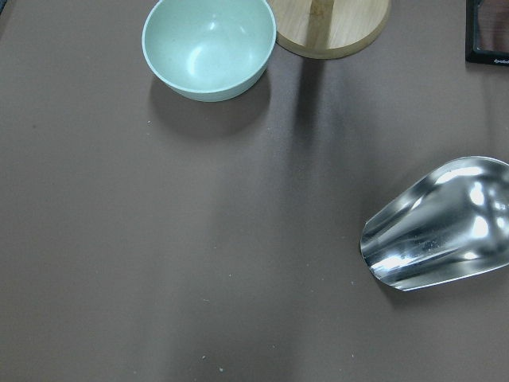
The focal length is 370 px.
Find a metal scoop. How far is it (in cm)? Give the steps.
Position in the image: (442, 232)
Endpoints: (426, 175), (452, 280)
Size in pixels = sqrt((452 - 426)**2 + (280 - 175)**2) = 108 px
Physical size ~ 9.5 cm
Distance = focal length * physical size / size in pixels = 370 * 9.5 / 108 = 32.5 cm
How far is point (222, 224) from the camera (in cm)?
36.9
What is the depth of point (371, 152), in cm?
37.9
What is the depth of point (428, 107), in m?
0.39
